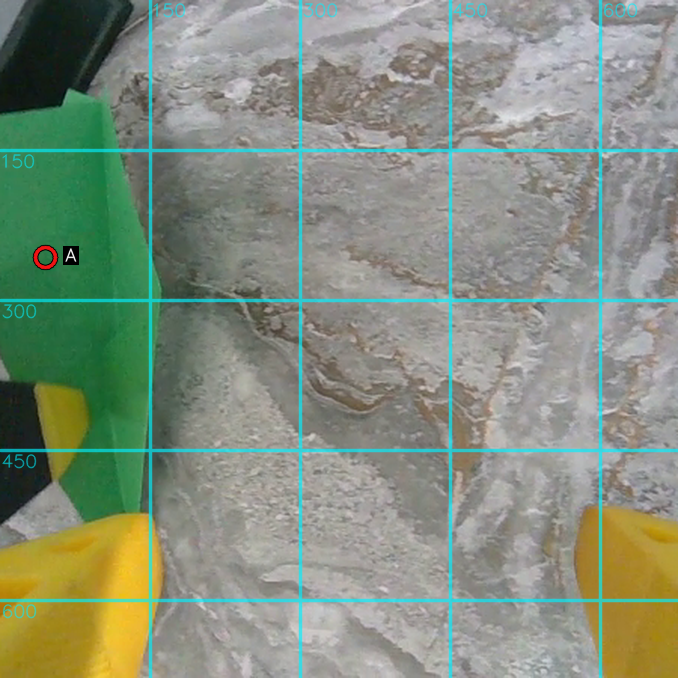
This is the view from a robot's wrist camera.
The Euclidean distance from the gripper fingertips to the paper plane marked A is 18.5 cm.
